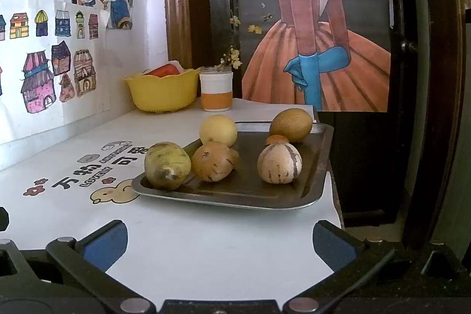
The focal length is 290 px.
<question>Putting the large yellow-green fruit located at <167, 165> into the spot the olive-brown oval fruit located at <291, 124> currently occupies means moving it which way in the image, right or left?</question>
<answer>right</answer>
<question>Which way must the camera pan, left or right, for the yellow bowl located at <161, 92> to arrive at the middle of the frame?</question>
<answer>left</answer>
